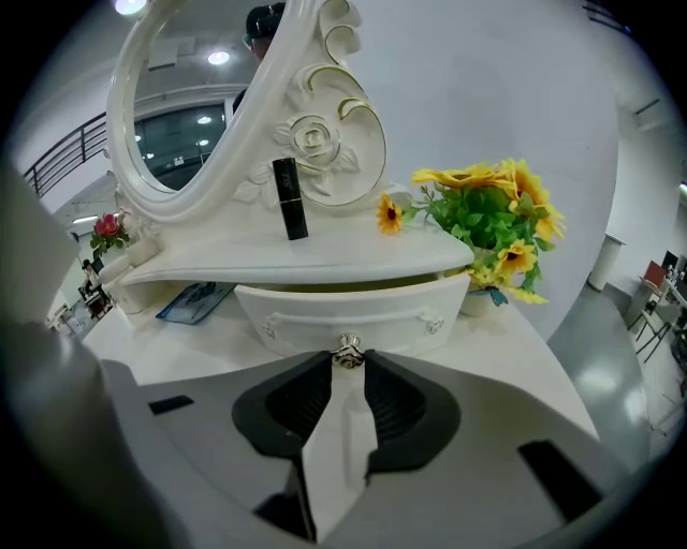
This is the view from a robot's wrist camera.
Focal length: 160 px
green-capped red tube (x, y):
not found
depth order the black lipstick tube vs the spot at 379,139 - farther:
the spot at 379,139
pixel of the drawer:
345,310
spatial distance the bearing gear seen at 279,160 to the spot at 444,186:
not in view
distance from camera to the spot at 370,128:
148 mm
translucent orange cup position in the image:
not found
